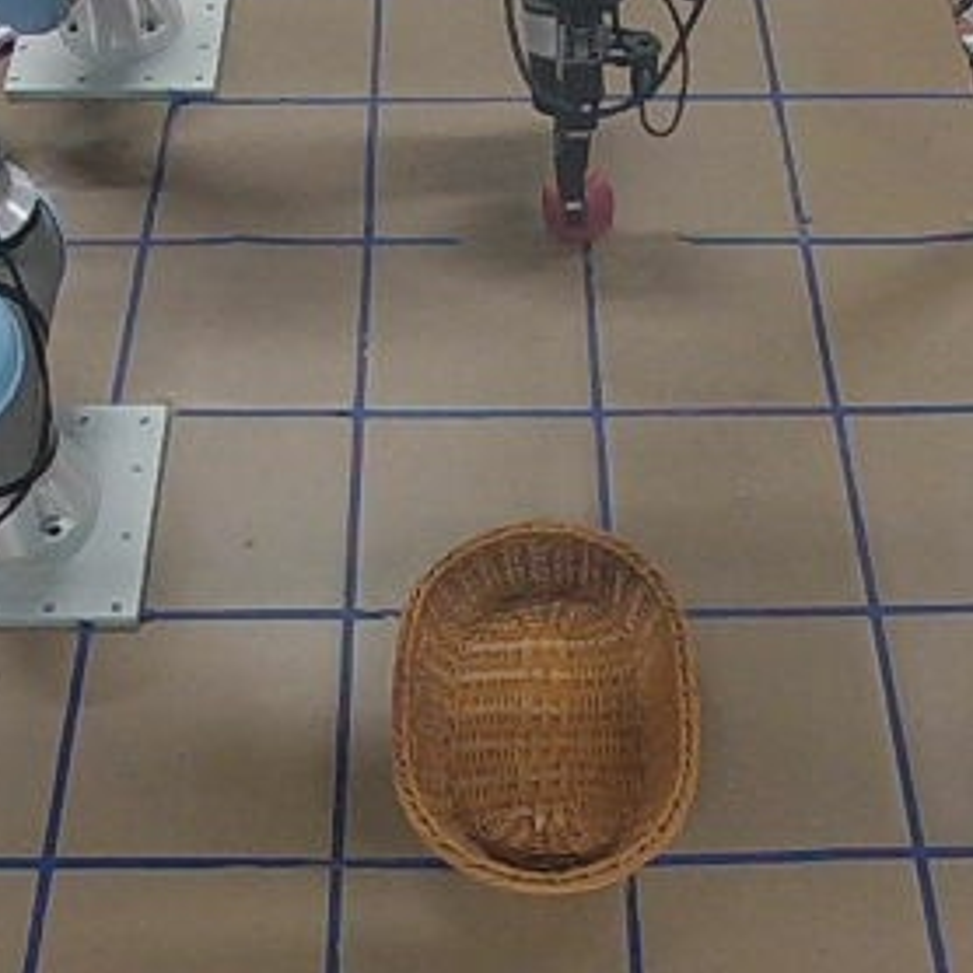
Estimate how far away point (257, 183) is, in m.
1.468
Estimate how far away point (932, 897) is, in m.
1.046
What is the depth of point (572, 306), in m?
1.374
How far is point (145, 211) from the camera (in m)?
1.445
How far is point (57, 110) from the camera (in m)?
1.533
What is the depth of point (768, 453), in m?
1.270
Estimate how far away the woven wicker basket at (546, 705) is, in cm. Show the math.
Opposite edges: (393, 705), (698, 705)
Actual size ~ 24.9 cm
Apparent size = 698 - 393 = 305 px
Focal length ~ 1290 px
Distance = focal length * actual size / apparent size = 1290 * 24.9 / 305 = 105.3 cm
